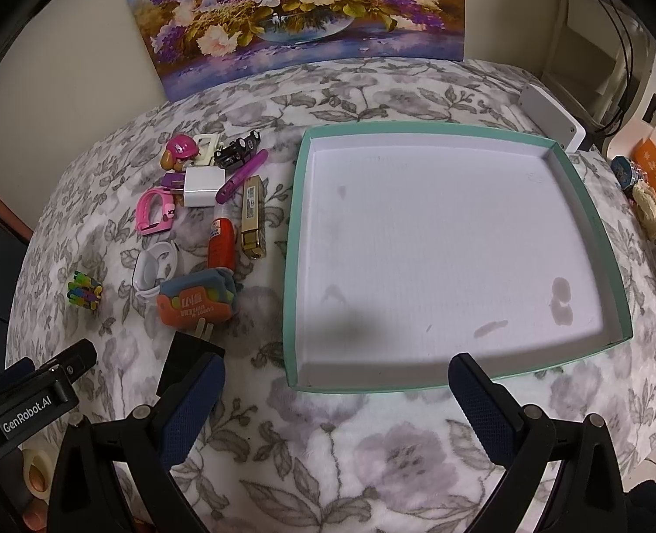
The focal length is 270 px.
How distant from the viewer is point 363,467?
0.459 ft

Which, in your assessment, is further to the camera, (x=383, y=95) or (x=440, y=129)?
(x=383, y=95)

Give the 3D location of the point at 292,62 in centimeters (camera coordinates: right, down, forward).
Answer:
(-6.5, -36.9, 37.6)

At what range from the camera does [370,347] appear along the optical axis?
174mm

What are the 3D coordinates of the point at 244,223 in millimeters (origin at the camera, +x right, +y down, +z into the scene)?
(-70, -36, 213)

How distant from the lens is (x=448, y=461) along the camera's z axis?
131mm

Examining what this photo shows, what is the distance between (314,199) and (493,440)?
21.8cm

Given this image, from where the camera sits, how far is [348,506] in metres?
0.13

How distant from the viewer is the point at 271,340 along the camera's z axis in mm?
188

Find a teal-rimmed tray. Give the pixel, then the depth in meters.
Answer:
(292, 249), 0.187 meters

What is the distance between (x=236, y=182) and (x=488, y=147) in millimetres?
261

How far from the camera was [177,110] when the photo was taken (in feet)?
1.28

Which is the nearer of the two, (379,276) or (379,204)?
(379,276)

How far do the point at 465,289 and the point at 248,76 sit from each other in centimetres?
50.0

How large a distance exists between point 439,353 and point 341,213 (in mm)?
135

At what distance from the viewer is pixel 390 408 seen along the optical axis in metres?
0.16

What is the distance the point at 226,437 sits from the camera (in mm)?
159

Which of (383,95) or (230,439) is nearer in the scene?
(230,439)

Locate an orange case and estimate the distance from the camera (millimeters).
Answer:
(196, 306), 185 millimeters
